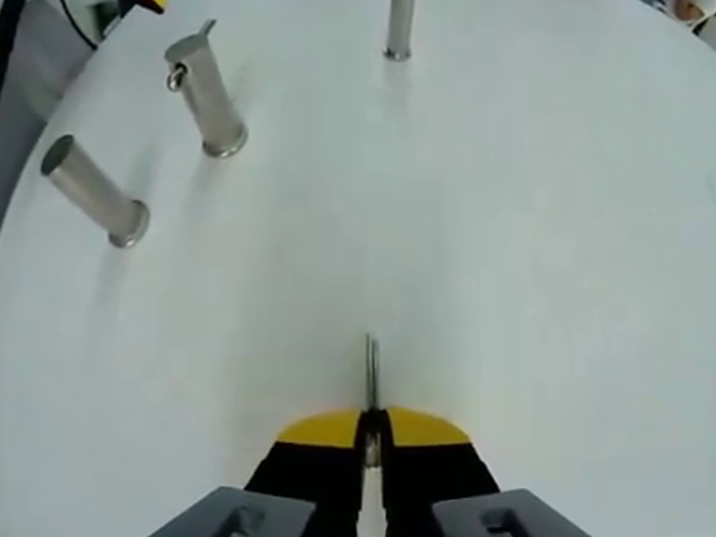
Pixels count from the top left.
Operator: how far is it the cotter pin @ (371, 375) to pixel (565, 189)
Give it in mm.
Robot: 138
Operator: How much farther from the viewer is pixel (638, 150) than the cotter pin @ (371, 375) (mm)?
Robot: 44
Operator: How long would a straight line from pixel (217, 274) to pixel (189, 104) be (mm)?
Robot: 78
Operator: what is distance between pixel (202, 48) and pixel (570, 292)
Give it in mm.
Robot: 192
Operator: Say the depth of pixel (202, 48). Give it in mm.
Robot: 106
Operator: What's the depth to pixel (570, 292) (mm)?
Robot: 139
Operator: Pixel (638, 150) from pixel (376, 44), distance (mm)?
Robot: 199
